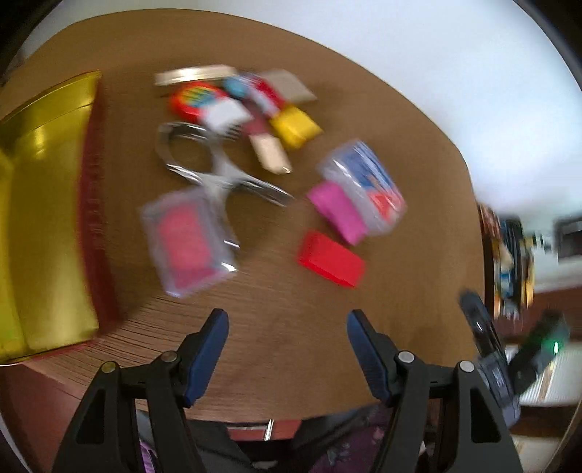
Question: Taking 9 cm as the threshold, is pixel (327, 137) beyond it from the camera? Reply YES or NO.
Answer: YES

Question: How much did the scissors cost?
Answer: Can't tell from the photo

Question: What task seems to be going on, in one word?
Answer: Sorting

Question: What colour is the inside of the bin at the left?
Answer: Yellow

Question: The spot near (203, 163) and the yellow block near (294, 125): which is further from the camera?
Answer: yellow block

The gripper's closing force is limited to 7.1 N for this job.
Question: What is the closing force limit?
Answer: 7.1 N

